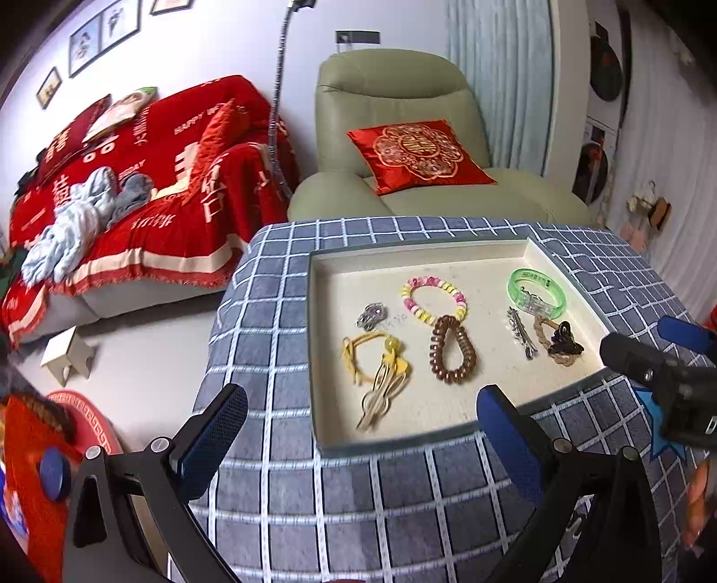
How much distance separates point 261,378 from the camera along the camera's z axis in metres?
0.22

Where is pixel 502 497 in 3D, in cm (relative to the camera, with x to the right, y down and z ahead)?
(9.6, 13.0, 13.8)

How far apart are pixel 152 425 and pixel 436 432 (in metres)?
1.01

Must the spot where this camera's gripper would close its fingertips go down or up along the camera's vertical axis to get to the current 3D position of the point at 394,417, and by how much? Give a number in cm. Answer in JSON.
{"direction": "down", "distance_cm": 4.6}

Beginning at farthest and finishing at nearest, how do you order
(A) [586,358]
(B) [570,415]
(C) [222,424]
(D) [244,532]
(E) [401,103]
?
(E) [401,103] → (A) [586,358] → (B) [570,415] → (D) [244,532] → (C) [222,424]

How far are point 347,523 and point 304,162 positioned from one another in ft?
5.25

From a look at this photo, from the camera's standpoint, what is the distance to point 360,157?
0.94 meters

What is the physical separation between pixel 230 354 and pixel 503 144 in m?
1.37

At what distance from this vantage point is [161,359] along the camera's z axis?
0.89 m

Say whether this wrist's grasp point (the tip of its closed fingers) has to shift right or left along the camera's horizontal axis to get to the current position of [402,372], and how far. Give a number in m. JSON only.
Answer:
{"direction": "right", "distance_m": 0.032}

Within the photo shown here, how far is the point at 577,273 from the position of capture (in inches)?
12.13

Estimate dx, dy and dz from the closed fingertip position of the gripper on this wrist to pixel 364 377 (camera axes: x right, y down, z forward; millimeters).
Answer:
(2, 21, 83)

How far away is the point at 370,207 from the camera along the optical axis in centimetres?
62.7

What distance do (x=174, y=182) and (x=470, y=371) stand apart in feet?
4.78

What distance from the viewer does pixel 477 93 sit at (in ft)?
3.29

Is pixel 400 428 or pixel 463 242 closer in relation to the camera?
pixel 400 428

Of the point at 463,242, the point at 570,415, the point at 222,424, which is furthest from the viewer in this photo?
the point at 463,242

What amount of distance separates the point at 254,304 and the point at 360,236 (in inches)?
7.26

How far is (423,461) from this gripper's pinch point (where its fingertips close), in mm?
90

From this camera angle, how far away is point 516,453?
0.228 feet

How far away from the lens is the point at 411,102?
94.2 centimetres

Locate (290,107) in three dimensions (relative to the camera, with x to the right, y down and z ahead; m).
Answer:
(-0.385, -1.077, 1.176)

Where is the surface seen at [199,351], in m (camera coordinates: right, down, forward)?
(-0.628, 0.173, 0.928)

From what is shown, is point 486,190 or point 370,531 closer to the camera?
point 370,531

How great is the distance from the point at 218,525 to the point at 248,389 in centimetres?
11.7

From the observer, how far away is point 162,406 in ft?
2.49

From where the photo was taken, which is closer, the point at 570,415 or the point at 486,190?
the point at 570,415
